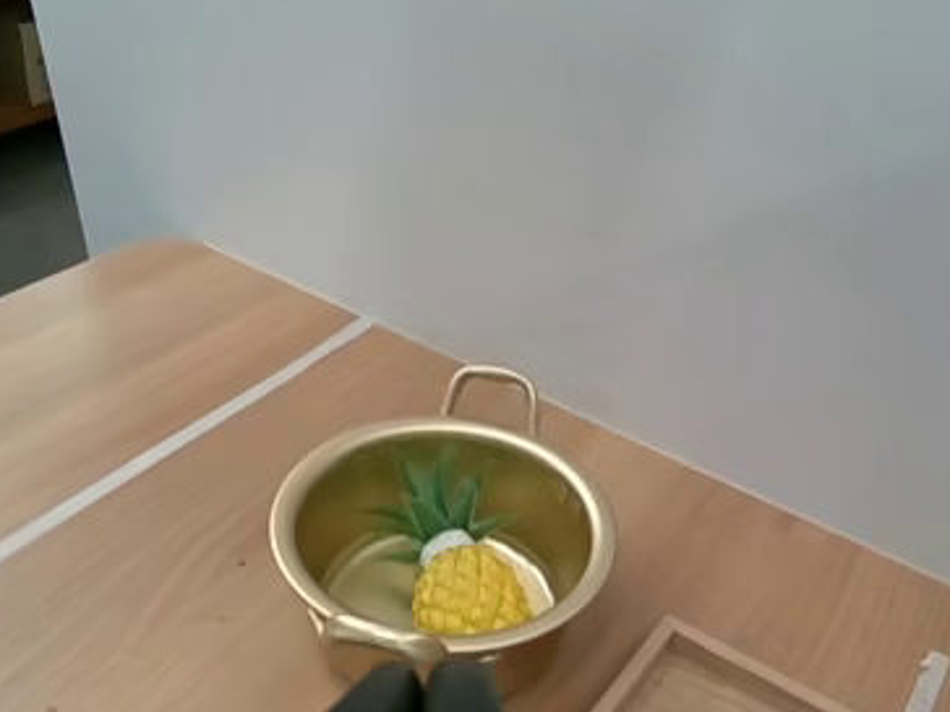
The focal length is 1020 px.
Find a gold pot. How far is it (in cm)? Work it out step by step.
Position in the image: (324, 538)
Edge pixels: (382, 423), (524, 682)
Span in pixels = √((524 - 382)² + (682 - 423)²) = 295 px
Physical span ≈ 15.7 cm
Depth = focal length · physical span / span in pixels = 1020 · 15.7 / 295 = 54.3 cm
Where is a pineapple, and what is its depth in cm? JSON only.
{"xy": [471, 590], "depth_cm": 49.1}
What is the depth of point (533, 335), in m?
0.681
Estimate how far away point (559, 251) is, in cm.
63.5
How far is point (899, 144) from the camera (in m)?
0.489
